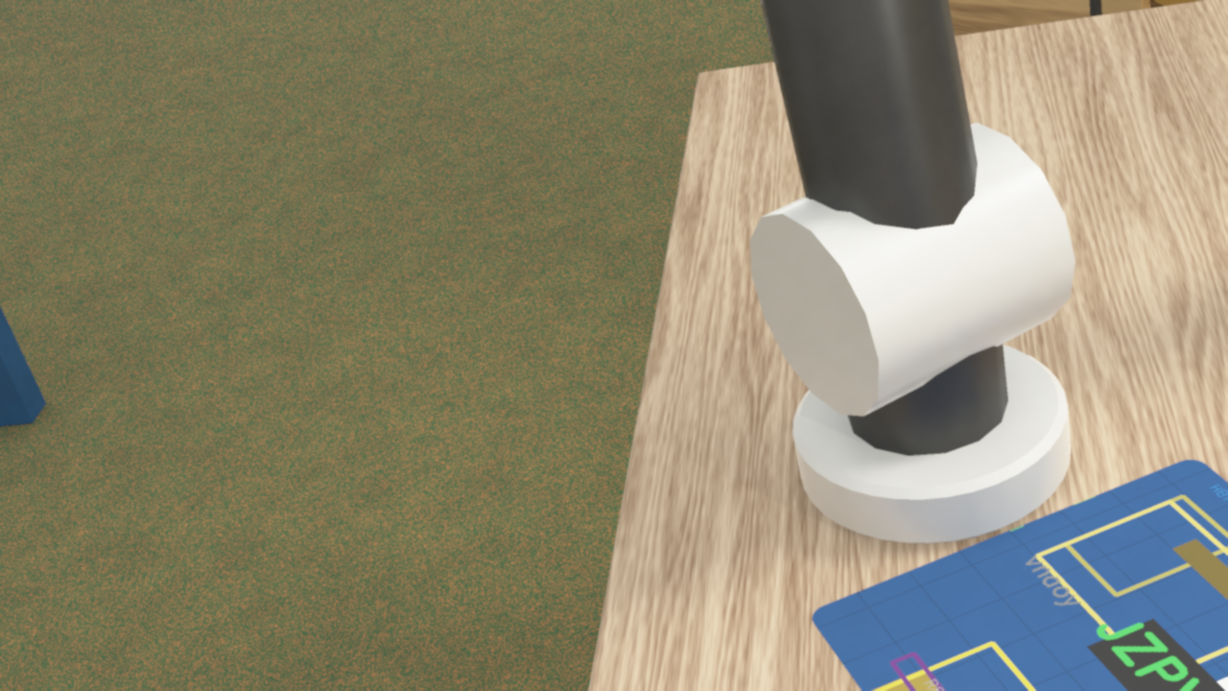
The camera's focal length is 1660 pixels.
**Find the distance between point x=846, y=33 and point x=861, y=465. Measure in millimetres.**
220 mm

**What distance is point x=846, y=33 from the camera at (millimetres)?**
708 mm

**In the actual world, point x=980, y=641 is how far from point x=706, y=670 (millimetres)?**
125 mm

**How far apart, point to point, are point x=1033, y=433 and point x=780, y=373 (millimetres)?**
187 mm

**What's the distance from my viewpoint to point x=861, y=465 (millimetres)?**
813 mm

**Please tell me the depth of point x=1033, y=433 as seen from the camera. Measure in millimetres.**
807 mm

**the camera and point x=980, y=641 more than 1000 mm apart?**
No

